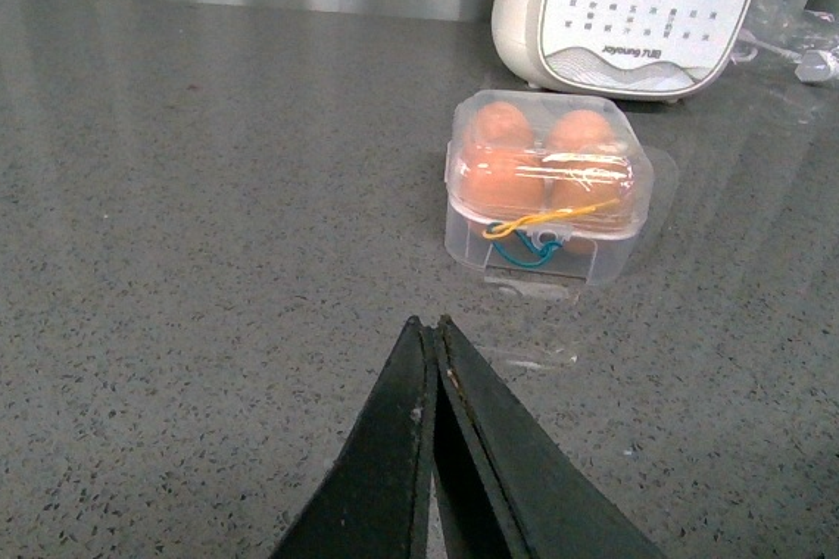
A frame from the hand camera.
Going by the picture, should the box near column 549, row 172 be shifted left or right to make it more off-centre?
right

Which way does the egg near column 582, row 131 travel if it's shoved outward, away from the photo's middle, right or left?
right

